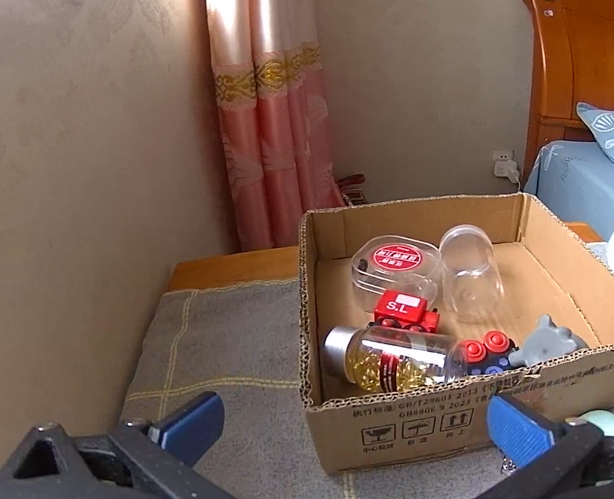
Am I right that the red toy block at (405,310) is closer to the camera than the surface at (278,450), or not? no
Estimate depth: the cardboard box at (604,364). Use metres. 0.205 metres
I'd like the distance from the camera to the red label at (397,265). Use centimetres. 34.8 centimetres
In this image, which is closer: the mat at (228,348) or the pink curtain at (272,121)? the mat
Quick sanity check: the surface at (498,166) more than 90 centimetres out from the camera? yes
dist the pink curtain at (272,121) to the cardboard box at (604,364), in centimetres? 61.0 centimetres
